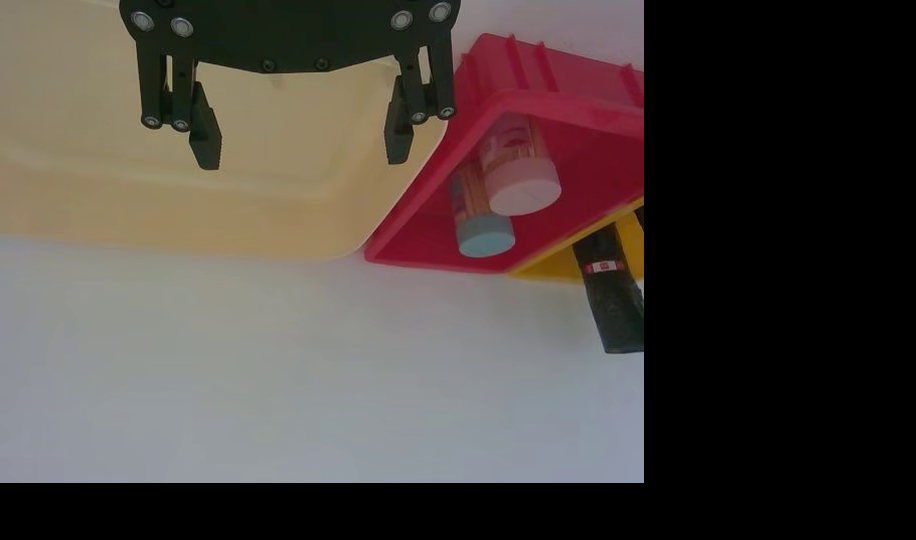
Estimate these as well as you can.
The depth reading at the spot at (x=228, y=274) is 39 cm.
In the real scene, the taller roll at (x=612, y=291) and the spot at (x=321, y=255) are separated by 31 cm, point to point.
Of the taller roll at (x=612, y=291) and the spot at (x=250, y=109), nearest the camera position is the spot at (x=250, y=109).
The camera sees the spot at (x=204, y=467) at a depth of 31 cm.
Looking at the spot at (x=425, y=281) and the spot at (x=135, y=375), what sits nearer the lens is the spot at (x=135, y=375).
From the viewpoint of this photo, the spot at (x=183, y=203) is 38 cm away.
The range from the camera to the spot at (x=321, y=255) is 41 cm.
